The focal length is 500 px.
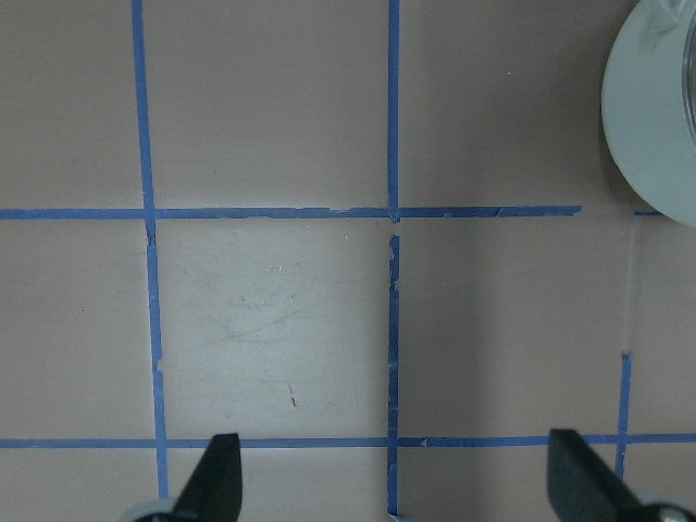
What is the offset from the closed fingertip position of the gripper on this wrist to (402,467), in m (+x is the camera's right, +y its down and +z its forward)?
(0.041, 0.160, 0.369)

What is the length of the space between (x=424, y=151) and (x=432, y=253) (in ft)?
0.328

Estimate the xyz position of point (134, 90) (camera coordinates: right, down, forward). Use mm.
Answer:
(-207, -160, 475)

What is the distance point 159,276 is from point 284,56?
0.246 m

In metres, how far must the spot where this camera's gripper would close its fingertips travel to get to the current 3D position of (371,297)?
0.344

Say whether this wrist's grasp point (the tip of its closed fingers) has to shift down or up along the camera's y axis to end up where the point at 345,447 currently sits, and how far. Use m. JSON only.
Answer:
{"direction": "down", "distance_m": 0.138}

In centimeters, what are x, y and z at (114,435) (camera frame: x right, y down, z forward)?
(-24.8, 18.3, 52.3)

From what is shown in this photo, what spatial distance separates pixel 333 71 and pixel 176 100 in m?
0.151

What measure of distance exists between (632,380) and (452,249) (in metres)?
0.233

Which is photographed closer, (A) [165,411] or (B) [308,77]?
(B) [308,77]

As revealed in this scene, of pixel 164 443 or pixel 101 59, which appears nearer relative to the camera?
pixel 101 59

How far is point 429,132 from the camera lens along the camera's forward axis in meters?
0.482

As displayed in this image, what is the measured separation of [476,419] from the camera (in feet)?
1.716

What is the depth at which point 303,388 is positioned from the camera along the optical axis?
0.516 m

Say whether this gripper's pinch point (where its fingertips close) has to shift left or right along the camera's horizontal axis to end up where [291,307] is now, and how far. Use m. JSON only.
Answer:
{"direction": "left", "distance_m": 0.073}

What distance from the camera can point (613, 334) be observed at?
511 mm

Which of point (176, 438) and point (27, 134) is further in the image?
point (176, 438)

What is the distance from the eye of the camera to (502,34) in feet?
1.542

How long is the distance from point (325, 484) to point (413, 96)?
406 mm

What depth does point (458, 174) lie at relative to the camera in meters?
0.488

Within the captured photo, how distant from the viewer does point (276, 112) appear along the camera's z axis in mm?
479

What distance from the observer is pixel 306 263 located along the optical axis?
1.635 ft

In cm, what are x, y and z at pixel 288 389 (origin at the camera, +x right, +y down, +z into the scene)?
(-6.6, 13.3, 51.6)

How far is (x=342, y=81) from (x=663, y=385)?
0.450m

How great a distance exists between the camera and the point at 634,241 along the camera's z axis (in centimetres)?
49.8
